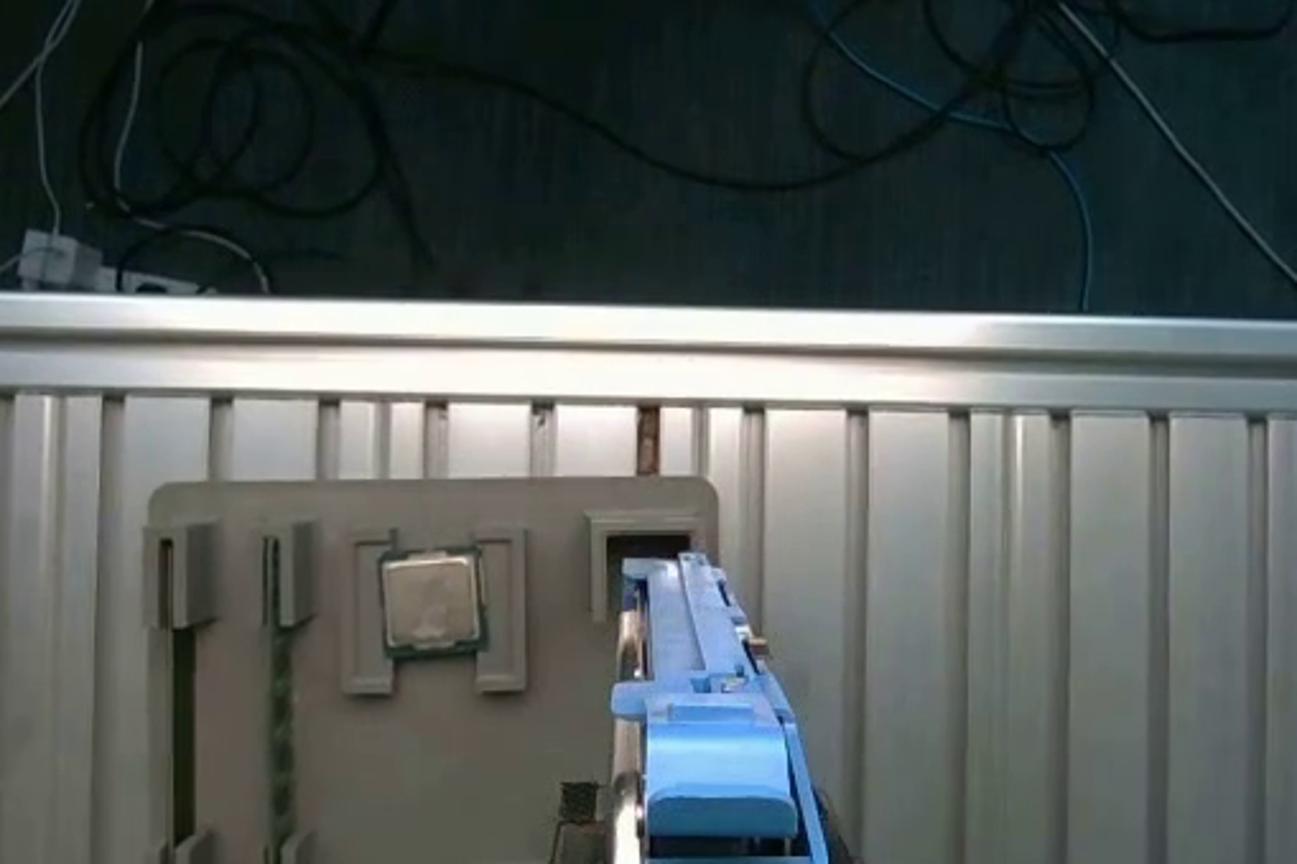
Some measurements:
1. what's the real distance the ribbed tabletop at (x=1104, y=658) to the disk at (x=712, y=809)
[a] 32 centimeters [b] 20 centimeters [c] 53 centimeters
a
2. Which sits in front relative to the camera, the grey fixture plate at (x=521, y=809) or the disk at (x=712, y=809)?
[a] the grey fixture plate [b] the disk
b
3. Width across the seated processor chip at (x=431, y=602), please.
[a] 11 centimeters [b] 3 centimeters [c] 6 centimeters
b
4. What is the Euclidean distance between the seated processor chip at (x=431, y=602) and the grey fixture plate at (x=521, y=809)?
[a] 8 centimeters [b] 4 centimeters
a
